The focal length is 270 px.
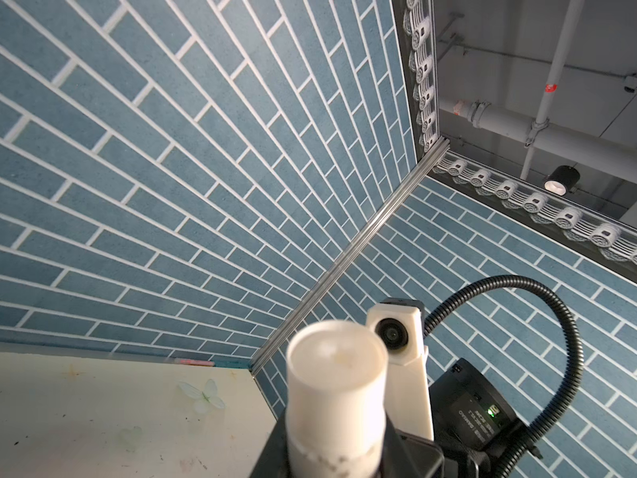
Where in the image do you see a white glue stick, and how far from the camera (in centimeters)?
[337,373], 5.6 centimeters

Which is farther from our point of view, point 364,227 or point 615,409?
point 364,227

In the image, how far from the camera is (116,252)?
0.466 m

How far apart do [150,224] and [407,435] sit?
487 mm

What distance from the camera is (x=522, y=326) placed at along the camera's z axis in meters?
0.603

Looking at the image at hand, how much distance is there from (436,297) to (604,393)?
36.6 centimetres

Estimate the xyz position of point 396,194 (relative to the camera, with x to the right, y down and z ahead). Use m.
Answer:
(0.256, -0.130, 0.876)

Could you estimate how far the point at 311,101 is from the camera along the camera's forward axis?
0.541 m

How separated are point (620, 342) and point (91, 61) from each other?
100.2 cm

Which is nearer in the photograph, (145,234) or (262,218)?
(145,234)

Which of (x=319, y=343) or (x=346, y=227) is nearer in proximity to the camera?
(x=319, y=343)

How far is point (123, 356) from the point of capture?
0.553m

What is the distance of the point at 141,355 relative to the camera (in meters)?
0.595

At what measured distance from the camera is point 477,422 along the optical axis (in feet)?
0.637

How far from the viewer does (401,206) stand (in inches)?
34.48

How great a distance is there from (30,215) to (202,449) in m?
0.446

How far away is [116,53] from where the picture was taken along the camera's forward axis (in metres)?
0.358

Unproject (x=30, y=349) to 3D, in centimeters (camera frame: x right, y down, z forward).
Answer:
(-46.0, 16.5, 44.0)
